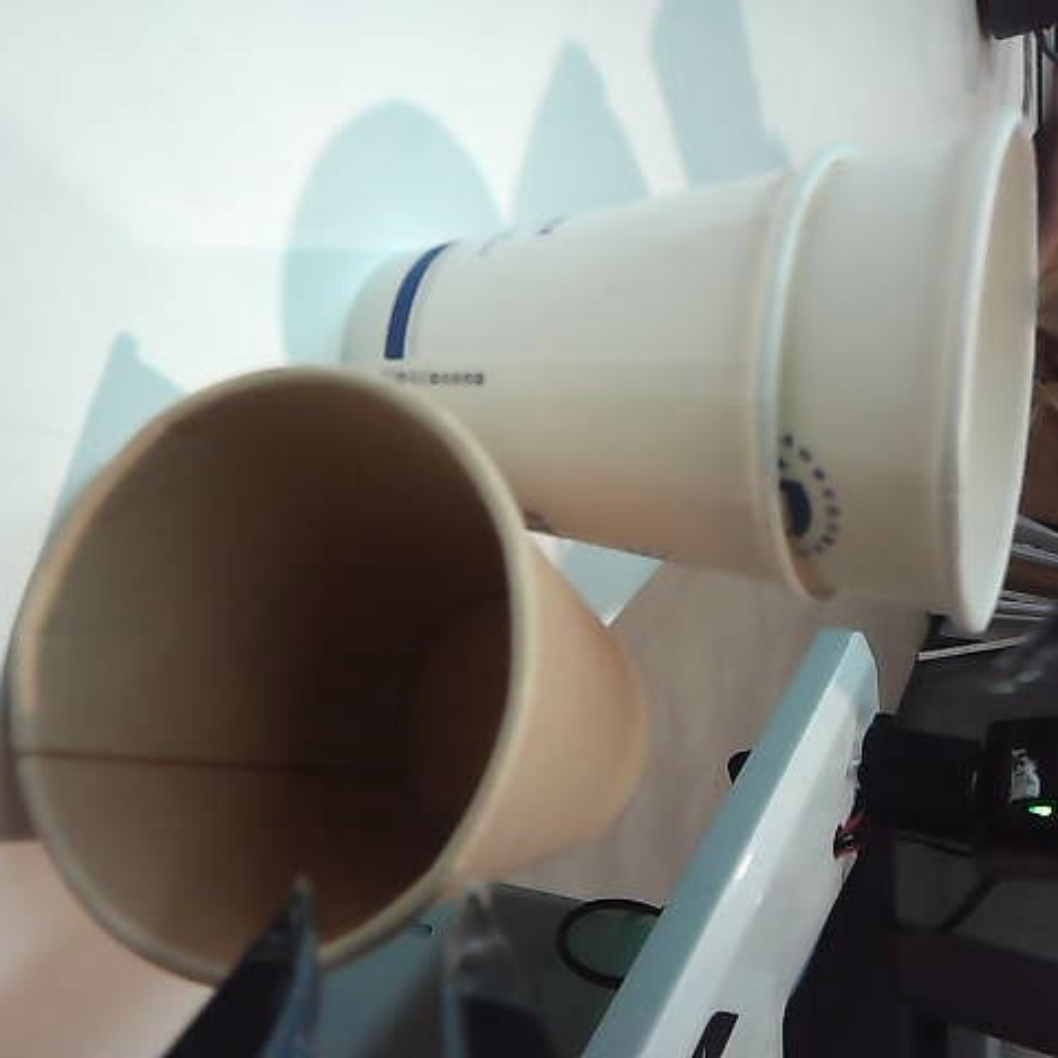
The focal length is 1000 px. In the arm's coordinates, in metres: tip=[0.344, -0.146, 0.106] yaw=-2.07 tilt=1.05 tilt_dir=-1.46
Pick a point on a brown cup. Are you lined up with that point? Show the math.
Brown cup: pixel (289, 686)
Going straight down, the gripper lands at: (54, 828)
Gap right in the picture: about 0.051 m
Gap up in the picture: about 0.011 m
Picture right, in the arm's axes = (cos(yaw), sin(yaw)) = (cos(-2.07), sin(-2.07)) = (-0.479, -0.878)
Picture up, in the arm's axes = (-sin(yaw), cos(yaw)) = (0.878, -0.479)
Move = gap right * picture right + gap up * picture up = 0.051 * (-0.479, -0.878) + 0.011 * (0.878, -0.479) = (-0.015, -0.050) m
Target = tip + move = (0.344, -0.146) + (-0.015, -0.050) = (0.329, -0.196) m
Distance to move = sqrt((-0.015)^2 + (-0.050)^2) = 0.052 m
Lined up (within 0.02 m)? 0.052 >= 0.02, so no
